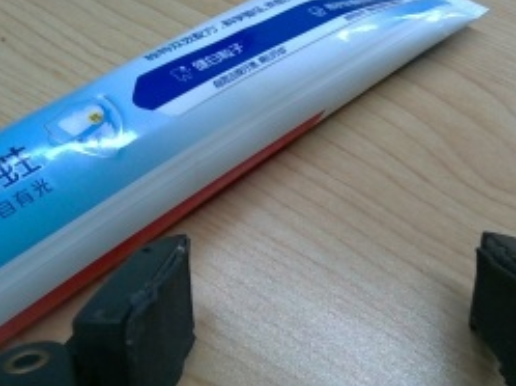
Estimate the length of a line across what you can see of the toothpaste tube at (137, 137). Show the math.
Real size ≈ 3.6 cm
Opposite edges: (101, 78), (184, 213)
Apparent size = √((184 − 101)² + (213 − 78)²) = 158 px
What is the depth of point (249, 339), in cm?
10.6
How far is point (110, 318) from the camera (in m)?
0.063
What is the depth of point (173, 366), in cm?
8.0
